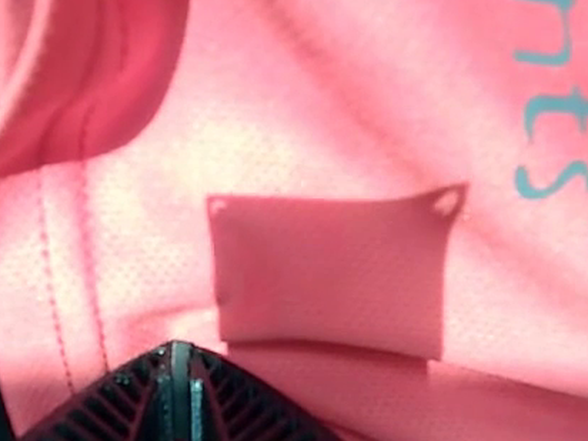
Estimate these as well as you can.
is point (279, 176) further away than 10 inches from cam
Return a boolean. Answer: False
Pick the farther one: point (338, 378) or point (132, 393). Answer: For point (338, 378) versus point (132, 393), the deeper object is point (338, 378).
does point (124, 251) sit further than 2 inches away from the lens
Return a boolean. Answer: True
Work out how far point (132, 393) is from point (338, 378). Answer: The distance from point (132, 393) to point (338, 378) is 1.6 inches.
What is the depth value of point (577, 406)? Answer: The range from the camera to point (577, 406) is 5.4 inches.
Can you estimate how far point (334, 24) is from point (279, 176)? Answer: The distance separating point (279, 176) and point (334, 24) is roughly 1.1 inches.
